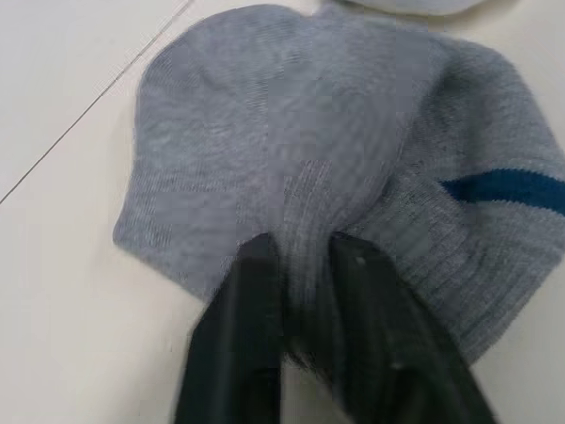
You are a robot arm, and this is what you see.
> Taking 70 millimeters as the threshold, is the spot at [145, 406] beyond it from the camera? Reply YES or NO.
YES.
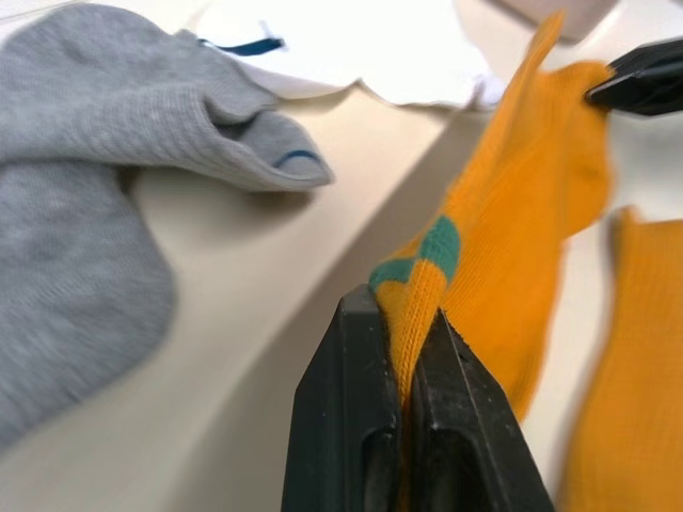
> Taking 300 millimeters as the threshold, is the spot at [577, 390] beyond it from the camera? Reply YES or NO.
NO.
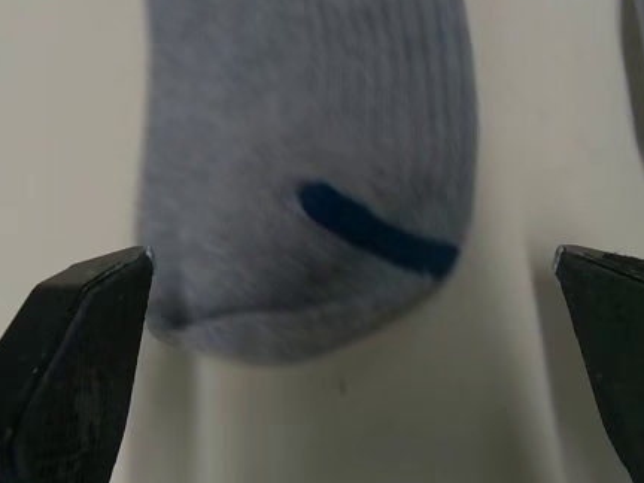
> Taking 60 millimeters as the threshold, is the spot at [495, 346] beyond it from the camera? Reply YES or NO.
YES.
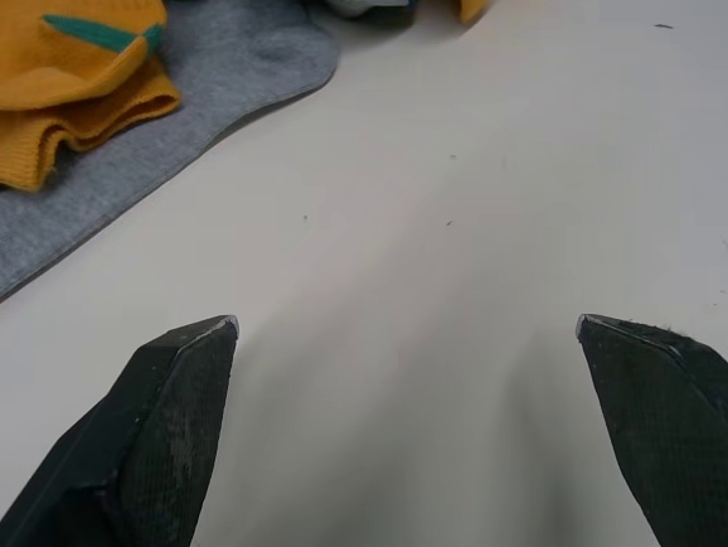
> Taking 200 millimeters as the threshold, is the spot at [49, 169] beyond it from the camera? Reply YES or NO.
NO.
